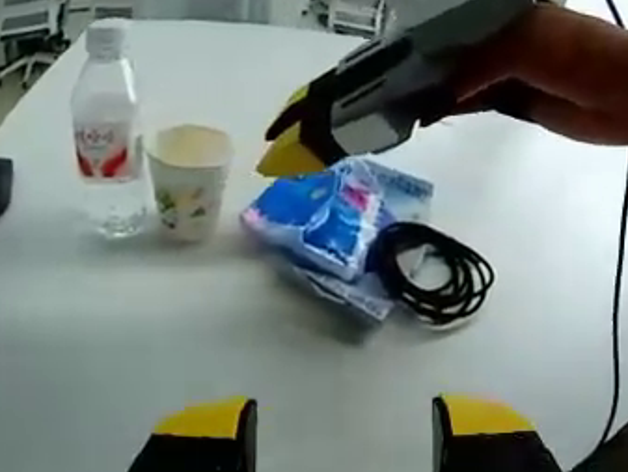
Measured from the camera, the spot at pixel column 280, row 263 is 30.9 centimetres away.
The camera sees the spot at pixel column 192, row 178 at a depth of 27.3 centimetres.
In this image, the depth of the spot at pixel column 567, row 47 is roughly 12.5 centimetres.
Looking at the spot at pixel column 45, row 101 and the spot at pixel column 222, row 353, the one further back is the spot at pixel column 45, row 101.
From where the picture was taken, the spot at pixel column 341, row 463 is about 20.5 centimetres away.
